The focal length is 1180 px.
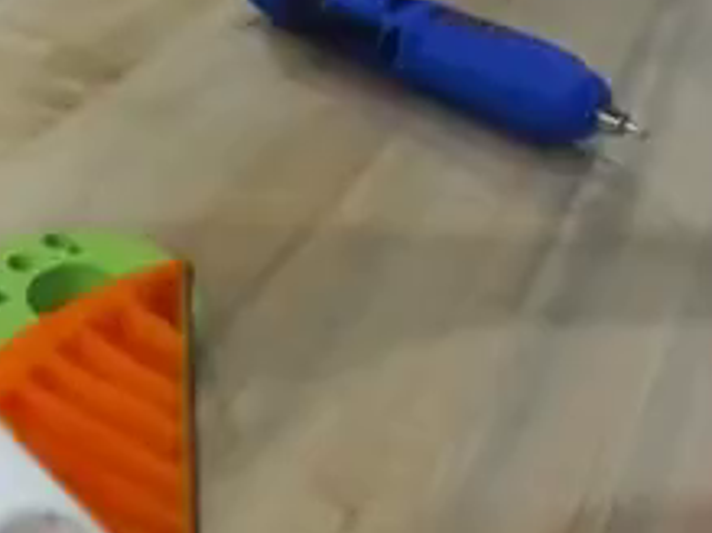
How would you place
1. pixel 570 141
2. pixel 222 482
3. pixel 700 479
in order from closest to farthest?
pixel 222 482 → pixel 700 479 → pixel 570 141

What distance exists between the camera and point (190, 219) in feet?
1.63

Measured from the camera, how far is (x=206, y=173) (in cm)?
52.8

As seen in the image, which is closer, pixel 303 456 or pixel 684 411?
pixel 303 456

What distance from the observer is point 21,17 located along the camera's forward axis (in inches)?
24.69

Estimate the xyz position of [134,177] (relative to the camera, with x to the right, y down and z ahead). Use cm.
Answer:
(-9.8, -4.0, 51.7)

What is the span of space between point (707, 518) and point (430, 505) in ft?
0.30

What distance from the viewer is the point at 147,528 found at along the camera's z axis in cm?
14.0

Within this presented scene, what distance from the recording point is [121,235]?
0.48 metres

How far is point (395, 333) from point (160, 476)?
1.033 feet

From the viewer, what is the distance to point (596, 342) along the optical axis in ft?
1.56

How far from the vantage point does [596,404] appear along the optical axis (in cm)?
44.7

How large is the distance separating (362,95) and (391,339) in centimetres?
19.3

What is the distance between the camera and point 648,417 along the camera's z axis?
44.5 centimetres

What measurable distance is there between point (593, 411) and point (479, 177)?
0.15 m

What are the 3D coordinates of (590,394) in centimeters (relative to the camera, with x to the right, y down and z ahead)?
(8.4, 4.7, 45.0)

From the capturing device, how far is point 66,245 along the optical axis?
0.43 m

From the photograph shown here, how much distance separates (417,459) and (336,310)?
8.1cm

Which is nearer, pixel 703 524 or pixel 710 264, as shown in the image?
pixel 703 524

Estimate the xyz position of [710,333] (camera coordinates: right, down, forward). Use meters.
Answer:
(0.138, 0.026, 0.495)

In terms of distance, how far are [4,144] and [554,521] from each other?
29.0 centimetres

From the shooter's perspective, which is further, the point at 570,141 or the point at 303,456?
the point at 570,141

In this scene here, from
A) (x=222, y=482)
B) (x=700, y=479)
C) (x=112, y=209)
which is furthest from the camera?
(x=112, y=209)
